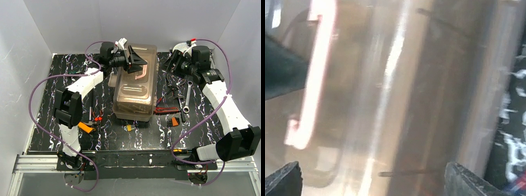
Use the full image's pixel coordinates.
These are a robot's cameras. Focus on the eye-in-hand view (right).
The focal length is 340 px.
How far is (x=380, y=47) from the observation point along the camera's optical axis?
0.786ft

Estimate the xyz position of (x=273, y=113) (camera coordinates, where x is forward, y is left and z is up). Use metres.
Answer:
(0.293, 0.108, -0.014)

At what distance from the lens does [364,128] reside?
0.24m

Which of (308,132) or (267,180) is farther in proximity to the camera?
(308,132)

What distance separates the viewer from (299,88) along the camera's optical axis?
0.25 m

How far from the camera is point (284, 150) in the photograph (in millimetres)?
281

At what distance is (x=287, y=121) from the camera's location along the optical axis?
0.28 metres

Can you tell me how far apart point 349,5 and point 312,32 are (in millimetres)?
37

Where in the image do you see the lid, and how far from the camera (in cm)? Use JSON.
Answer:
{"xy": [389, 90], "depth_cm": 23.8}

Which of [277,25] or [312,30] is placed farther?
[277,25]

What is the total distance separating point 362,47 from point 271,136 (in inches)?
4.78

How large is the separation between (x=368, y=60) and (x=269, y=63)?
0.08m

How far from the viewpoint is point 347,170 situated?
245 mm

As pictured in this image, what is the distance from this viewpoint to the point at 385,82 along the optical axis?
0.24m

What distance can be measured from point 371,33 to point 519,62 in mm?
211

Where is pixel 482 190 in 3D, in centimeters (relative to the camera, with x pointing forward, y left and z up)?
(10.6, -2.7, -2.9)

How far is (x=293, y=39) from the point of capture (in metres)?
0.28

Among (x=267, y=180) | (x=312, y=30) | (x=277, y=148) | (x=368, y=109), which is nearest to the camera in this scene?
(x=267, y=180)
